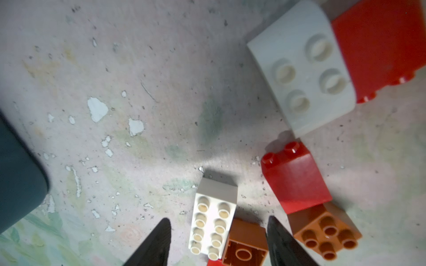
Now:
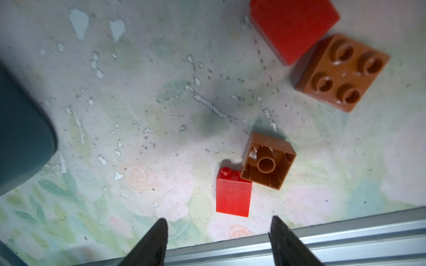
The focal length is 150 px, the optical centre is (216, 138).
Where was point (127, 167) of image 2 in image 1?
[121, 225]
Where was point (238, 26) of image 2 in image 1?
[249, 162]
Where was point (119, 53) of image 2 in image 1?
[134, 143]
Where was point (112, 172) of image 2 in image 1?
[104, 225]
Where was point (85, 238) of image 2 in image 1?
[62, 265]
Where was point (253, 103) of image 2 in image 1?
[250, 214]
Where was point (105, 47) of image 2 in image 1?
[120, 134]
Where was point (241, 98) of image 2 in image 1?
[241, 208]
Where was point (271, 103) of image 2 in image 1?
[265, 219]
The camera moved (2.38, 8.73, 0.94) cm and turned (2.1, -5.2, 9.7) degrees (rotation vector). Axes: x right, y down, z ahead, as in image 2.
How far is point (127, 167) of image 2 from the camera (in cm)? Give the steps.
Same point in image 1: (121, 225)
Lens distortion: small, but non-square pixels can throw off triangulation
Depth by eye ~ 17.1 cm
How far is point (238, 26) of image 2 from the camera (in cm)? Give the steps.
Same point in image 1: (249, 162)
Lens distortion: small, but non-square pixels can throw off triangulation
Depth by eye ~ 10.2 cm
